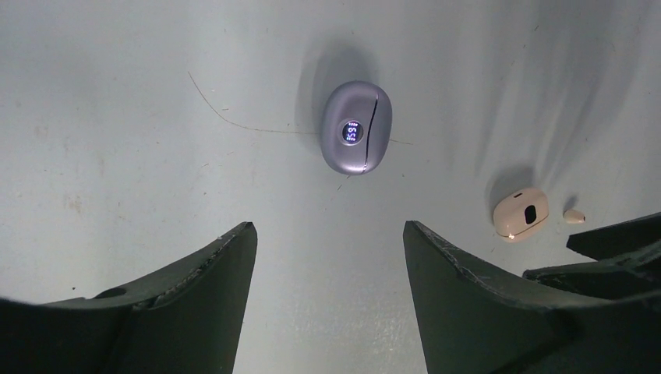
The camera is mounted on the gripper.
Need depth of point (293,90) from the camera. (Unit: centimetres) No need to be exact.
22

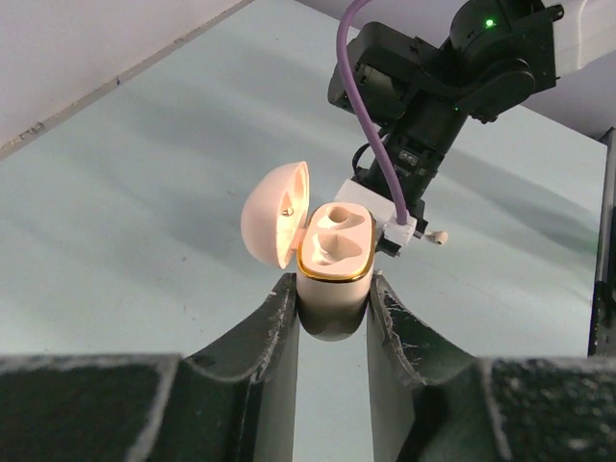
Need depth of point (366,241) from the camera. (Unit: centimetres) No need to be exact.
12

